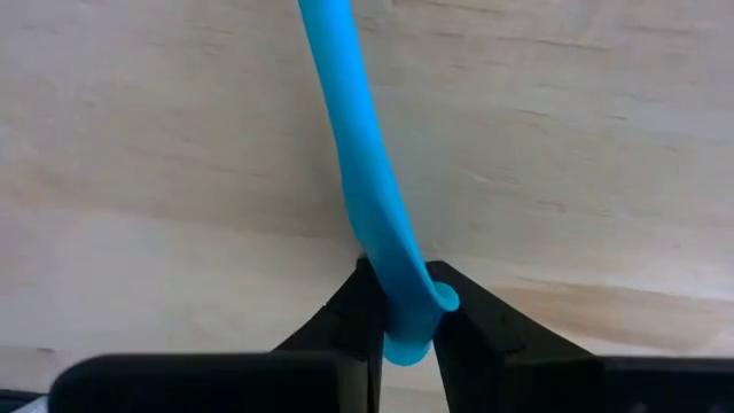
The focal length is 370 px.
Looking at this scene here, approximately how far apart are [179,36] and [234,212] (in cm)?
4.5

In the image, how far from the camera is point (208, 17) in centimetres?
7.6

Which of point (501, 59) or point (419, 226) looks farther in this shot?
point (419, 226)

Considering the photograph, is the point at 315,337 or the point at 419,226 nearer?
the point at 315,337

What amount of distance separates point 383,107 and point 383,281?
0.131 feet

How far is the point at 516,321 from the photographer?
0.066m

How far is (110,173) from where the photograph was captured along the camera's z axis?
10.1cm

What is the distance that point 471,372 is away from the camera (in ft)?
0.217

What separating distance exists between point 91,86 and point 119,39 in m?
0.016

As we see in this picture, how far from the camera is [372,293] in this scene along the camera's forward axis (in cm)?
7.9

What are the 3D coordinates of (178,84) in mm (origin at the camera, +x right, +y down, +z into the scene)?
(-44, -29, 84)

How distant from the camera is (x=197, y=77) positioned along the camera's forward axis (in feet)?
0.271

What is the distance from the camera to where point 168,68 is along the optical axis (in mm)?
82

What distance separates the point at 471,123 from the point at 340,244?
4.7 cm

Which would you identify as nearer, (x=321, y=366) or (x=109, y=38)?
(x=321, y=366)

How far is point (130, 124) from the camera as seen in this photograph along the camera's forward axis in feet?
0.300

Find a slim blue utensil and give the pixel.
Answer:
(358, 149)

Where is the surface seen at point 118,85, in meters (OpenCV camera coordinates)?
(-0.059, -0.029, 0.086)
